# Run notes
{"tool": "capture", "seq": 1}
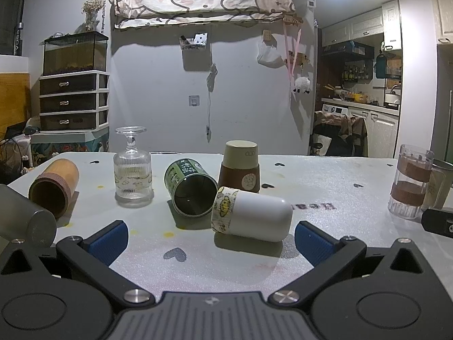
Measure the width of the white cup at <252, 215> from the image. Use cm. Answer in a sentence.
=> The real width of the white cup at <252, 215> is roughly 5.9cm.
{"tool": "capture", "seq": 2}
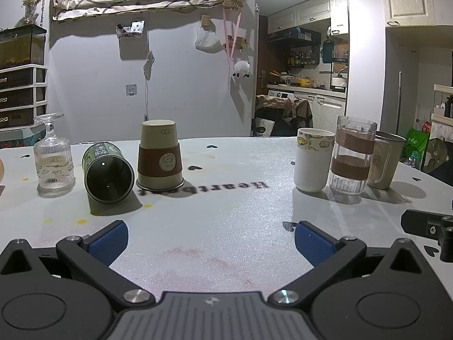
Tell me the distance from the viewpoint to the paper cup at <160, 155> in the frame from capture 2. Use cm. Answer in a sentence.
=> Along the camera's viewing axis, the paper cup at <160, 155> in the frame from capture 2 is 38.4cm out.
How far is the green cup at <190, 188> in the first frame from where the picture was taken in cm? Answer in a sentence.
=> In camera coordinates, the green cup at <190, 188> in the first frame has a depth of 37.8cm.
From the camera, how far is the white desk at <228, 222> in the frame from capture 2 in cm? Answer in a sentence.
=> The distance from the camera to the white desk at <228, 222> in the frame from capture 2 is 31.5cm.
